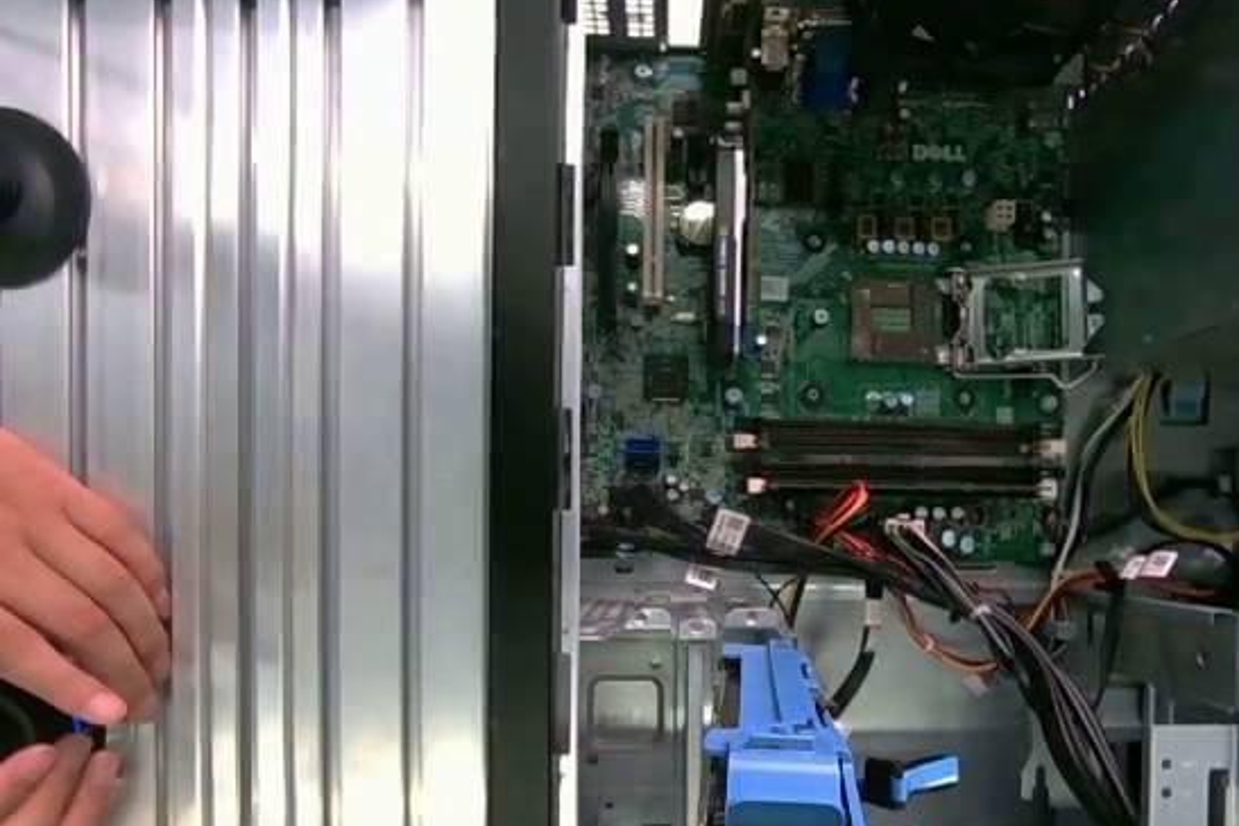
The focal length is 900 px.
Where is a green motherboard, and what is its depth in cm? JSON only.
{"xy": [873, 202], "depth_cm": 43.5}
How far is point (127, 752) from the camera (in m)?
0.431
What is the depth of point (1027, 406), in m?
0.442
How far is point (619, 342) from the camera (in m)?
0.428
